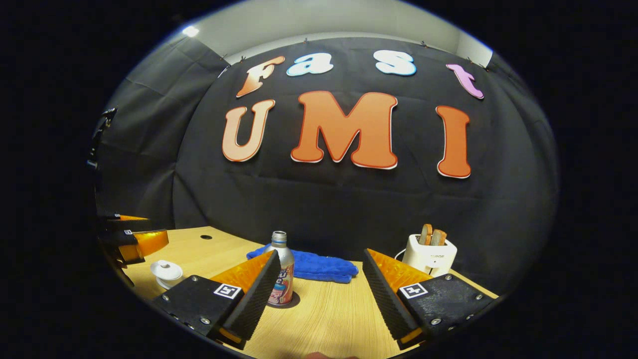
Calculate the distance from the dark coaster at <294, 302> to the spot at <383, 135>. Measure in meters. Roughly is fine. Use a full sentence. A straight line from the dark coaster at <294, 302> to the spot at <383, 135> would be 0.55 meters long.
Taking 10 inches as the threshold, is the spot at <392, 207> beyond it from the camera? Yes
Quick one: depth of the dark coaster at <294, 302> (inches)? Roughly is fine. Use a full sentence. The distance from the camera to the dark coaster at <294, 302> is 10 inches.
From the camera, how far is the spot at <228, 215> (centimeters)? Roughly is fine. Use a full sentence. Along the camera's viewing axis, the spot at <228, 215> is 60 centimeters out.
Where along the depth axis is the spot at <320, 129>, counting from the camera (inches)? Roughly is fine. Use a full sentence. The z-distance from the camera to the spot at <320, 129> is 20 inches.
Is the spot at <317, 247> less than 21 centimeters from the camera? No
